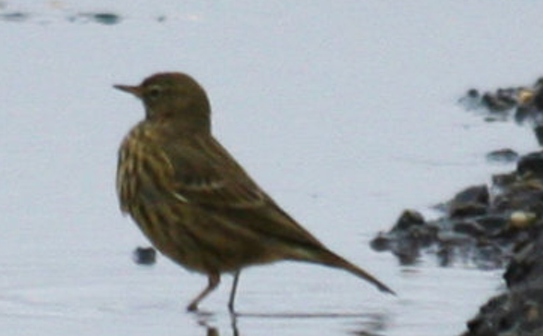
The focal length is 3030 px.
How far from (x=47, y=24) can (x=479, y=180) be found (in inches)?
122

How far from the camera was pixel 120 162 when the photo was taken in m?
10.5

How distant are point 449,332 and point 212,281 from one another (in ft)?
3.40

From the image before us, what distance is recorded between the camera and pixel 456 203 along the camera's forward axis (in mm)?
10949

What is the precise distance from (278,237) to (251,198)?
0.22 m

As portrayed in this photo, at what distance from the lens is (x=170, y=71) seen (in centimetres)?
1170

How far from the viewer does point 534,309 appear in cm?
834

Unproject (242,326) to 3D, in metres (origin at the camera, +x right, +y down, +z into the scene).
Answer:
(-0.09, 0.51, 9.81)

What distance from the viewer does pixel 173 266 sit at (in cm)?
1070

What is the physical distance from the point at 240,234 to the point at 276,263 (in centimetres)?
27

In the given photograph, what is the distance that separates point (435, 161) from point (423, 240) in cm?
123

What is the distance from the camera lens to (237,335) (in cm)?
966

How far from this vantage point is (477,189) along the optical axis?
434 inches

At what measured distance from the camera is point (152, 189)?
10253mm

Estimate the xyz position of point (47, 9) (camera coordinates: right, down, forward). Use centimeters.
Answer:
(-106, -75, 1428)

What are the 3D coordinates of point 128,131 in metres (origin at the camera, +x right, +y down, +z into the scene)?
(-0.52, -0.13, 11.03)

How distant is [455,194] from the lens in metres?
11.2

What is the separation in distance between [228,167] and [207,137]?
0.30m
